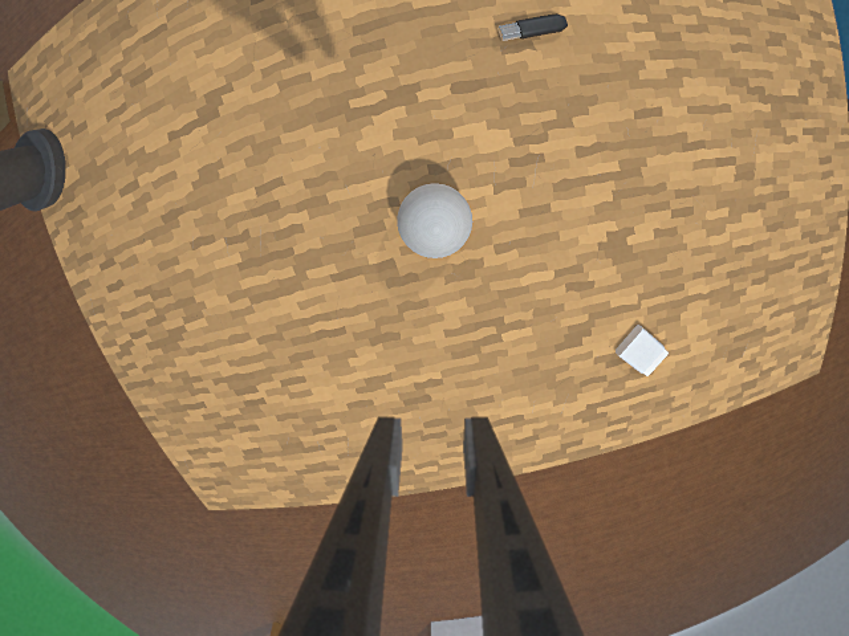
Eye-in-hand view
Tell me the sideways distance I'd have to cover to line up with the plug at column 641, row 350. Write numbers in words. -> right twenty-one centimetres
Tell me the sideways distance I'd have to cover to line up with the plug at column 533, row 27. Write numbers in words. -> right eight centimetres
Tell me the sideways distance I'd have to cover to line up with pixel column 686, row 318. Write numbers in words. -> right twenty-seven centimetres
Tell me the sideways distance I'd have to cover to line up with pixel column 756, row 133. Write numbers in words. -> right thirty-two centimetres
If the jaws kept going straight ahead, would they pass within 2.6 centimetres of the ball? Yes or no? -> yes
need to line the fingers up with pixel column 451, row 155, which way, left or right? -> right
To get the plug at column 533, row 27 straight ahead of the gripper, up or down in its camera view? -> up
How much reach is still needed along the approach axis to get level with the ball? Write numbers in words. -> twenty centimetres
